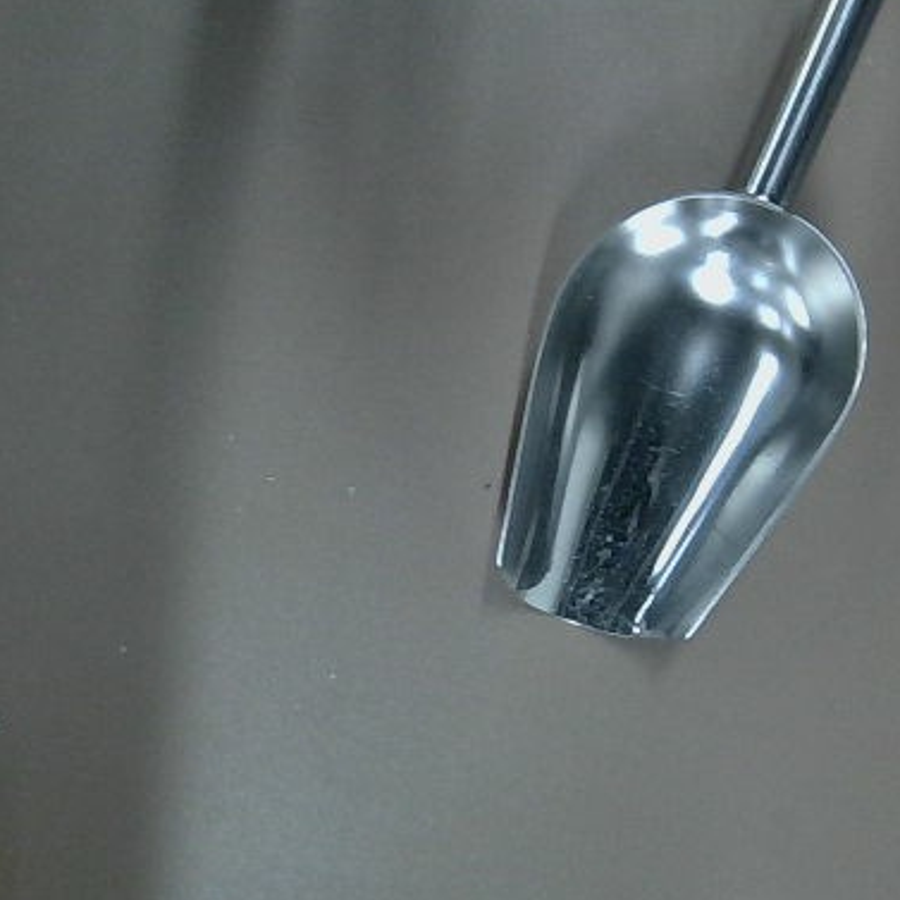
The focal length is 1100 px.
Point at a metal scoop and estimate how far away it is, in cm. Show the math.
Position in the image: (691, 423)
Endpoints: (635, 214), (863, 366)
Span in pixels = √((863 - 635)² + (366 - 214)²) = 274 px
True span ≈ 8.5 cm
Distance = focal length × true span / span in pixels = 1100 × 8.5 / 274 = 34.1 cm
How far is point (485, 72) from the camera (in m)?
0.359
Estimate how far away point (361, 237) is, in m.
0.362
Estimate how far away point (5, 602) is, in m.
0.365
